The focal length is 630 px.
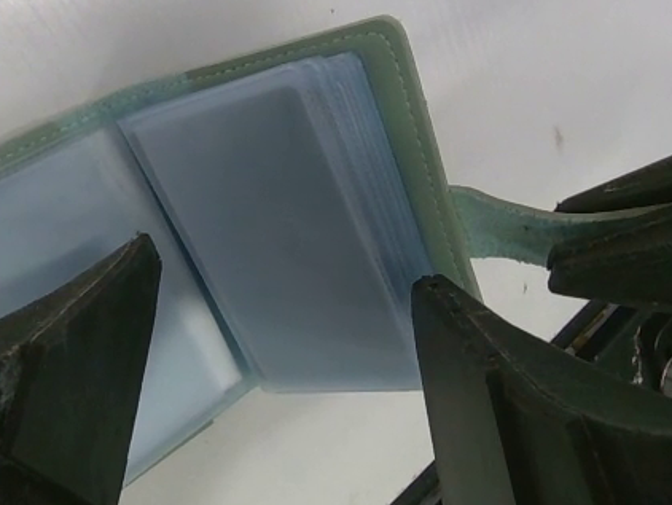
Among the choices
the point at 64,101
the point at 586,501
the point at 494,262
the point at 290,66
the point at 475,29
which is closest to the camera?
the point at 586,501

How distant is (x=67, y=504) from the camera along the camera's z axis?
3.83 inches

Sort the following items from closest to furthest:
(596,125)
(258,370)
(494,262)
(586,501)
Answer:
(586,501) → (258,370) → (494,262) → (596,125)

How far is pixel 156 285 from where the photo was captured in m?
0.151

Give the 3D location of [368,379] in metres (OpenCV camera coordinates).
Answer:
(0.009, 0.035, 0.174)

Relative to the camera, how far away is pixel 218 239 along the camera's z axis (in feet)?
0.546

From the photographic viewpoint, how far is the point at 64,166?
15.8 centimetres

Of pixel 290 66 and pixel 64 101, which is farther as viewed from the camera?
pixel 64 101

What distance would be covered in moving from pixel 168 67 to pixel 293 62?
0.050m

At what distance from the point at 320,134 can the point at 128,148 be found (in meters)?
0.061

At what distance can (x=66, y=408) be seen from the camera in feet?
0.312

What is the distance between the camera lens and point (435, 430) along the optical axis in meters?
0.130

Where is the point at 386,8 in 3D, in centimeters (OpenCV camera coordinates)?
(1.7, -8.2, 20.7)

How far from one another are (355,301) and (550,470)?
0.092 meters

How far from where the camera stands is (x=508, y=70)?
24.5 cm

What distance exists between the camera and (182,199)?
0.164 meters

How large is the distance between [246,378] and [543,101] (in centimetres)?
16.6

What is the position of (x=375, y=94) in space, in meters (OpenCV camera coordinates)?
(0.008, -0.034, 0.131)

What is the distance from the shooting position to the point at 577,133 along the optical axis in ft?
0.910

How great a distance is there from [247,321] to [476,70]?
0.431ft

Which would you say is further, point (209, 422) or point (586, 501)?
point (209, 422)

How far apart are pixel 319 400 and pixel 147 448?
0.063 m

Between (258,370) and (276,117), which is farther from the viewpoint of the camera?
(258,370)
